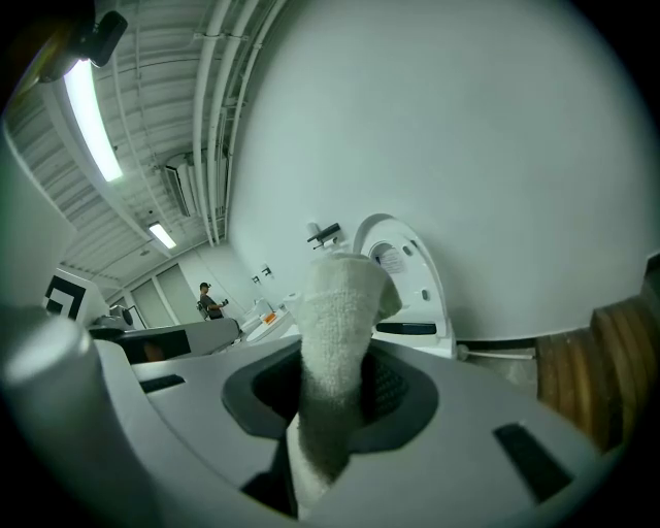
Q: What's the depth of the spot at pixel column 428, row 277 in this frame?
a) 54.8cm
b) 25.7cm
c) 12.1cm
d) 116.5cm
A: a) 54.8cm
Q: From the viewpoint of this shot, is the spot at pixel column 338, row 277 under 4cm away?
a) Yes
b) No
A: b) No
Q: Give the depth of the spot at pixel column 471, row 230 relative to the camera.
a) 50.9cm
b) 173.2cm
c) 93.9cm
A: a) 50.9cm
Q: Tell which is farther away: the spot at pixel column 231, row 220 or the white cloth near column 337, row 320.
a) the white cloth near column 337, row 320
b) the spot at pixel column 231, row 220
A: b) the spot at pixel column 231, row 220
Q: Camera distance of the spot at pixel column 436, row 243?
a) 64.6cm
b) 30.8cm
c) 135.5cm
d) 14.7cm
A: a) 64.6cm
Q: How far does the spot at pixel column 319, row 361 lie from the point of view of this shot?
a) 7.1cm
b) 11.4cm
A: a) 7.1cm
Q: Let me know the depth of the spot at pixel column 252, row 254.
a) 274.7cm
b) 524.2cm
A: a) 274.7cm
